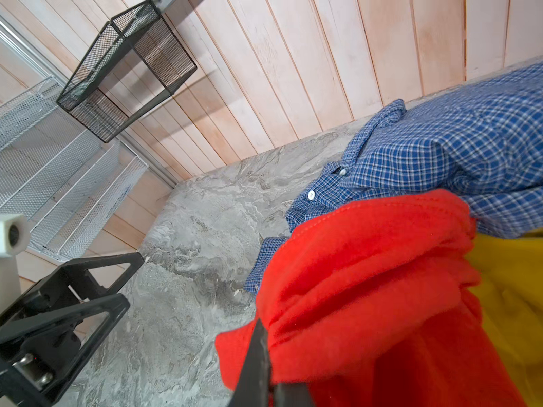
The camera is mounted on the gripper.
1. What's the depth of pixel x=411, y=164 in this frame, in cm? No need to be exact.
around 17 cm
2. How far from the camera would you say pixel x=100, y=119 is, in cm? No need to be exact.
around 62 cm
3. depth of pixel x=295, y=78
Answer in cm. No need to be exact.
around 50 cm
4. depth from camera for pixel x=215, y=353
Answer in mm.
around 345 mm
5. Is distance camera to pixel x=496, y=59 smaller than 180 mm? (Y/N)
N
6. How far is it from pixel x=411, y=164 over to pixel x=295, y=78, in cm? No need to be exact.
around 41 cm
